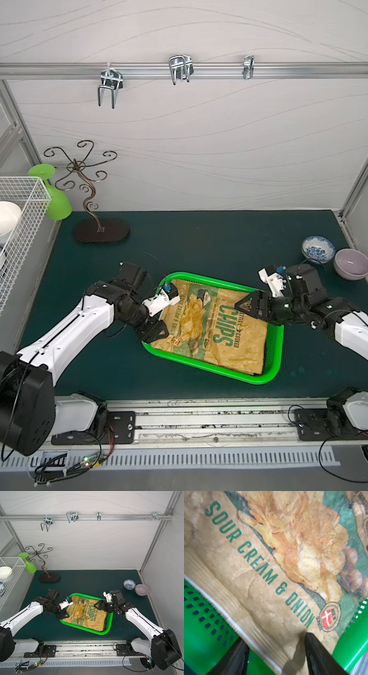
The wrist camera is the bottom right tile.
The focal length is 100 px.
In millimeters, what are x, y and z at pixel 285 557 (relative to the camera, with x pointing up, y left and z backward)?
(21, -9, -90)

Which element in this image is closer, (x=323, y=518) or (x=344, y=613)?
(x=323, y=518)

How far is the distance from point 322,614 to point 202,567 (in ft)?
0.358

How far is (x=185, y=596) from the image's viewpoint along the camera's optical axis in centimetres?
8.3

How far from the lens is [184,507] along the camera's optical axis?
6.9 centimetres

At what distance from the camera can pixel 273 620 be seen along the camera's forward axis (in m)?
0.086

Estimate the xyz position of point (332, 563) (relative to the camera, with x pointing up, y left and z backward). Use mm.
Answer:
(18, -54, -98)

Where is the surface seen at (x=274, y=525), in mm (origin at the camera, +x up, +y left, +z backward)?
(44, 1, -83)

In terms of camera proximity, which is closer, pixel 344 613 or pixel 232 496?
pixel 232 496

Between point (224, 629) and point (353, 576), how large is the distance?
0.134 m

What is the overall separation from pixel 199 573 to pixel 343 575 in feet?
0.416

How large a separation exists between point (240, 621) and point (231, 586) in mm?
26

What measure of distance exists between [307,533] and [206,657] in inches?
4.77

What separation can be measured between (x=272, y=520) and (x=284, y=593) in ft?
0.189

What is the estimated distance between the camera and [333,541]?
0.307 feet

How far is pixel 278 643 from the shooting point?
88mm

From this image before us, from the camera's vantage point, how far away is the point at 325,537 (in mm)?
92

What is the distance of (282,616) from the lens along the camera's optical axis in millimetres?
89

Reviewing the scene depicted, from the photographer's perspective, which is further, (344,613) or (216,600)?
(344,613)

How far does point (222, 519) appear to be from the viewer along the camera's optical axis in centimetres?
7.5

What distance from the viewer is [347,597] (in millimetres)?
108
